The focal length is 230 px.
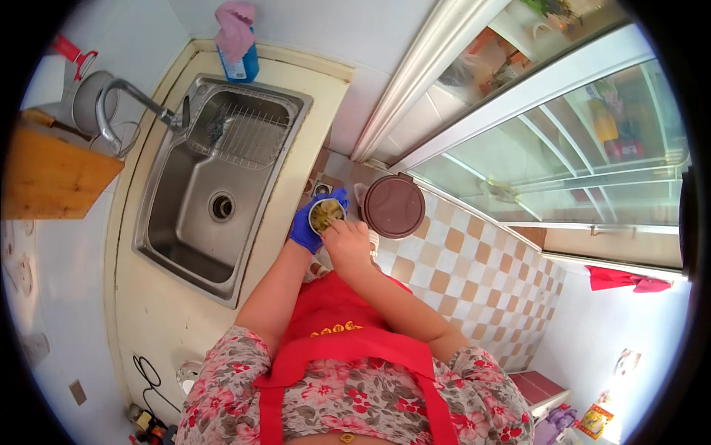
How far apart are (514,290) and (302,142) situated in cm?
196.2

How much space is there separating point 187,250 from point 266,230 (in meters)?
0.364

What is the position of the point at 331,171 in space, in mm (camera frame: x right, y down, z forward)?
(-106, -322, 1341)

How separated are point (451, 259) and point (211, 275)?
54.12 inches

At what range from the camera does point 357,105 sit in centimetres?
73.3

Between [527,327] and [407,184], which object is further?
[527,327]

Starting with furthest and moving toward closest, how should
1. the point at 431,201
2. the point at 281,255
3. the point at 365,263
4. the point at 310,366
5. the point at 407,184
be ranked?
1. the point at 431,201
2. the point at 407,184
3. the point at 281,255
4. the point at 365,263
5. the point at 310,366

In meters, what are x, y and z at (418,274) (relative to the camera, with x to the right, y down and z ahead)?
(0.442, 0.314, 1.386)

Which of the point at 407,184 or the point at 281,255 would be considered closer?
the point at 281,255

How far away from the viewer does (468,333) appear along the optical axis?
1.416 meters

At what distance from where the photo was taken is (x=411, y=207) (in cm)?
105.9

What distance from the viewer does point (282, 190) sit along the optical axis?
550mm

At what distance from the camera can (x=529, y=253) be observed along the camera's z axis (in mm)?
1534

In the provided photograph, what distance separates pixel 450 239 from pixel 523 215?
0.787 metres

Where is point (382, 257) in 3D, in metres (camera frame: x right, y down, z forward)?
(0.200, 0.195, 1.361)

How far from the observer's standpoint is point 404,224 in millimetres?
1053

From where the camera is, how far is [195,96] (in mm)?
516

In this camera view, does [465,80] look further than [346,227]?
Yes

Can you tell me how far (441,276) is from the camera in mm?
1405

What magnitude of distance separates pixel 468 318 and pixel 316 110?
5.352 feet

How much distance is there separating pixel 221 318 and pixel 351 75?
30.08 inches

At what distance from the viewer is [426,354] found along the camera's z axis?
0.820ft

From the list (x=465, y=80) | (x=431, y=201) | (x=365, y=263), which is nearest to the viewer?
(x=365, y=263)
